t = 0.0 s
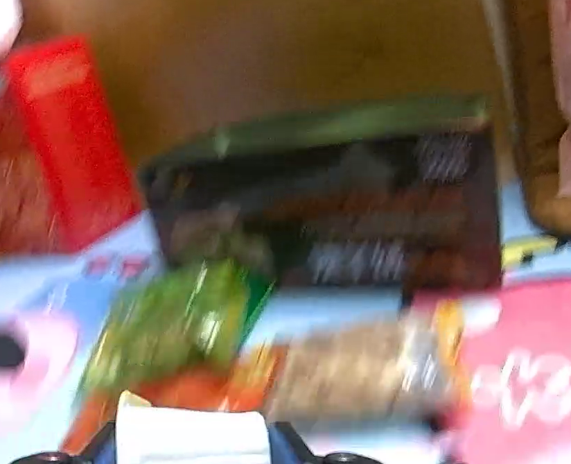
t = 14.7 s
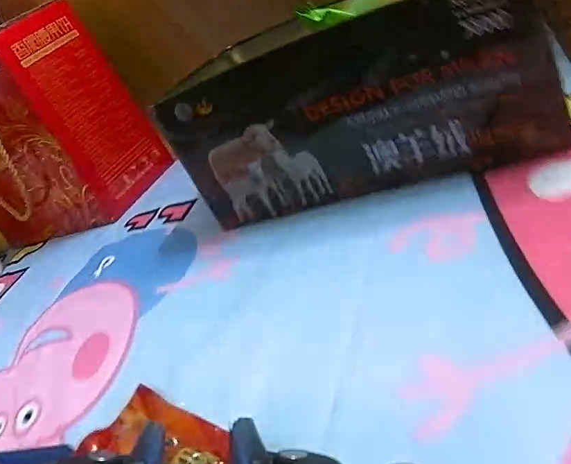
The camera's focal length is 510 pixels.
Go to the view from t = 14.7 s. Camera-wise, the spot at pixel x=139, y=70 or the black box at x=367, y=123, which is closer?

the black box at x=367, y=123

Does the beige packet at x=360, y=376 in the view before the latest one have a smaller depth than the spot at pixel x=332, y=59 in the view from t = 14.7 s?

yes

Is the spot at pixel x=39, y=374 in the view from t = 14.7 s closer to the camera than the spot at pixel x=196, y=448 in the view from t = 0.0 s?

no

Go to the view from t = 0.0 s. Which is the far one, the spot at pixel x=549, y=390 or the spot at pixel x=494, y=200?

the spot at pixel x=494, y=200

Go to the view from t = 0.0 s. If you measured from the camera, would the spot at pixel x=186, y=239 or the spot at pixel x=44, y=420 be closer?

the spot at pixel x=44, y=420

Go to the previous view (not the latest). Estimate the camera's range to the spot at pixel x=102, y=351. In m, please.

0.239 m

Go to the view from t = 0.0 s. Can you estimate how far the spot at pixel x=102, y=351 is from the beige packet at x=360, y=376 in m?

0.132 m

